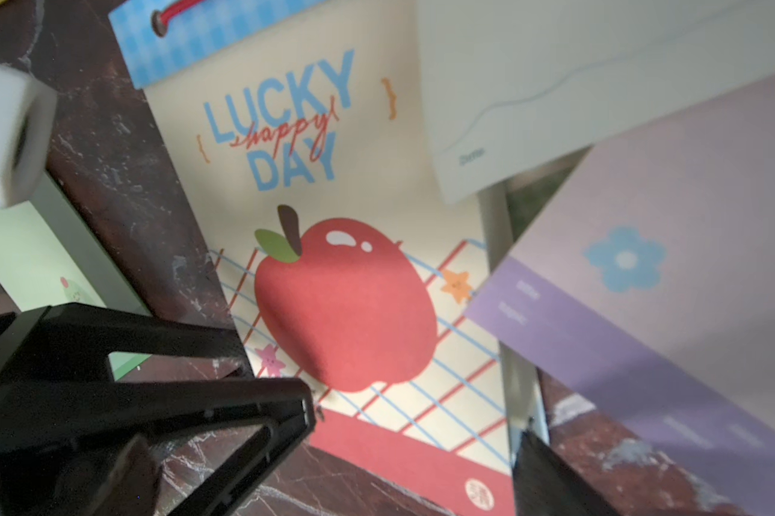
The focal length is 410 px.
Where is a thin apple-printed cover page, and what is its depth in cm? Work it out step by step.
Pixel: (349, 264)
Opposite edges: (277, 24), (406, 488)
Span in the image = √((406 − 277)² + (488 − 24)²) = 482 px
Real span ≈ 14.0 cm
Distance = focal length × real span / span in the image = 410 × 14.0 / 482 = 11.9 cm
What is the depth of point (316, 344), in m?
0.130
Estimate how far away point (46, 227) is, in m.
0.186
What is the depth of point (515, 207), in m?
0.091
